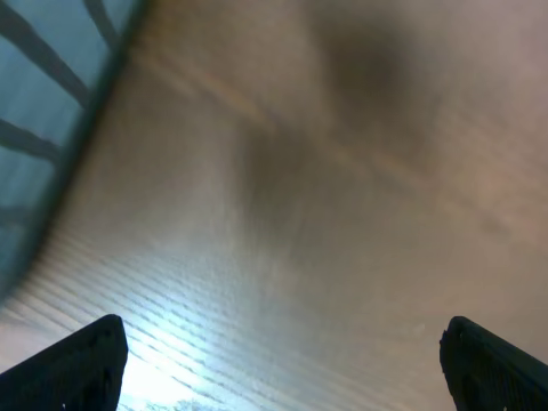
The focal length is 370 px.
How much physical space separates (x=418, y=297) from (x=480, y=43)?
7.64 inches

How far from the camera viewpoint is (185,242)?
248mm

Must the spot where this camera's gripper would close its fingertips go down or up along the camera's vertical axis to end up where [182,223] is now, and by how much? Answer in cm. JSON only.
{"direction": "up", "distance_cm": 2.2}

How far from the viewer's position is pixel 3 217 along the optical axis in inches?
6.90

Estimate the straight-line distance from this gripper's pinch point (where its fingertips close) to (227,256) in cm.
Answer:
15.7

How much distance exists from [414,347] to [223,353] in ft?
0.431

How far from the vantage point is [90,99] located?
22.2 cm

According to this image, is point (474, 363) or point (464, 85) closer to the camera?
point (474, 363)

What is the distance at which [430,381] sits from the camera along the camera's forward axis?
0.253m

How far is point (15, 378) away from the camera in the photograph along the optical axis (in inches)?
2.53

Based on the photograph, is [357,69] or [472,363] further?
[357,69]

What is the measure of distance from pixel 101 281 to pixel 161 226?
0.171 ft

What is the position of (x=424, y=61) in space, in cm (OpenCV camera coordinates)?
(11.0, -10.6, 26.9)

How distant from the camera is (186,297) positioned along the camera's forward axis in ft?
0.804

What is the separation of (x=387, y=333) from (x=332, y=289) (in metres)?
0.049

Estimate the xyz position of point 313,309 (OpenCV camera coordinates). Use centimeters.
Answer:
(2.7, 7.1, 25.1)

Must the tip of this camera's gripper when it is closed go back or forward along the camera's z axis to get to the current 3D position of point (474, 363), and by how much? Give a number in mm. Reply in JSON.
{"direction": "back", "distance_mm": 17}

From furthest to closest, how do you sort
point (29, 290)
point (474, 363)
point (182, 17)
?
point (182, 17), point (29, 290), point (474, 363)

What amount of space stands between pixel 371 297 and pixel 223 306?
0.332 ft

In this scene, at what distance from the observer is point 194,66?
10.11 inches

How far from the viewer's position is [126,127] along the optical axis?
250 mm

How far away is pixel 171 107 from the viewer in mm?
253

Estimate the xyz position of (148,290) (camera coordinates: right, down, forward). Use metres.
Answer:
(-0.082, 0.056, 0.244)

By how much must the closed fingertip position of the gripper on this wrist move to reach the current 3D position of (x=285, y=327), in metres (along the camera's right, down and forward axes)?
(0.007, 0.048, 0.153)

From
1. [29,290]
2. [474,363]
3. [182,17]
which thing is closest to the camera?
[474,363]

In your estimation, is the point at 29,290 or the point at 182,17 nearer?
the point at 29,290

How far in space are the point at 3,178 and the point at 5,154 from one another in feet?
0.043
